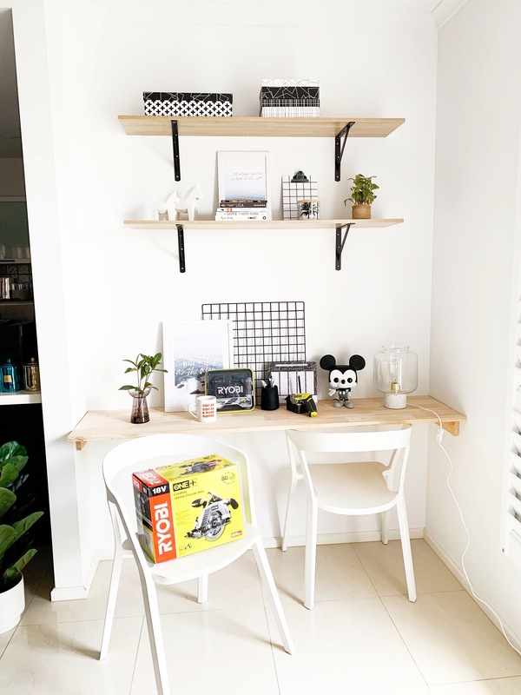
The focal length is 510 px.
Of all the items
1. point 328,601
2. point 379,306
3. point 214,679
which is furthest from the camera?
point 379,306

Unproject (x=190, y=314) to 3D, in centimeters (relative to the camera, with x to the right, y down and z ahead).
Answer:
(-34, -16, 244)

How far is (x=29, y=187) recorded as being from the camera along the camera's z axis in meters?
2.00

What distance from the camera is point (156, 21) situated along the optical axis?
225 cm

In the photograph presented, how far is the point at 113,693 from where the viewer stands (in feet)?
5.56

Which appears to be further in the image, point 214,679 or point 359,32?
point 359,32

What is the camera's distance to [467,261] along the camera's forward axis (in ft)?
7.16

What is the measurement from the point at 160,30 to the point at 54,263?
1164mm

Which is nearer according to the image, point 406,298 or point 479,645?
point 479,645

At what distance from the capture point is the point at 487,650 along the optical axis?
1856 mm

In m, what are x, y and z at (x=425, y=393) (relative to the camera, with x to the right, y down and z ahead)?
(0.84, 0.24, 2.60)

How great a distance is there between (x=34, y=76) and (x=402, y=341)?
1977 millimetres

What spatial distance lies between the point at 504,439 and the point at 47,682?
184cm

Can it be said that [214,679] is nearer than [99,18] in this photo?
Yes

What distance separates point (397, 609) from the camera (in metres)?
2.10

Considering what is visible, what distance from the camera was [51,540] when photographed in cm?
240

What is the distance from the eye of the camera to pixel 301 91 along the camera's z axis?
2.18 m

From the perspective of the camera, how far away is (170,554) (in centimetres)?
166

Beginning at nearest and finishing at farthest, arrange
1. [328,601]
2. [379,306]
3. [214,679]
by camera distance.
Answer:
[214,679]
[328,601]
[379,306]

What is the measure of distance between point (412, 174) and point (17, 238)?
2.76 m

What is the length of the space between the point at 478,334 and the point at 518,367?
328 millimetres

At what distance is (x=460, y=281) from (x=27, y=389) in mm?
1956

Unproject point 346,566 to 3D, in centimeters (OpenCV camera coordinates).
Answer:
(41, 104, 241)
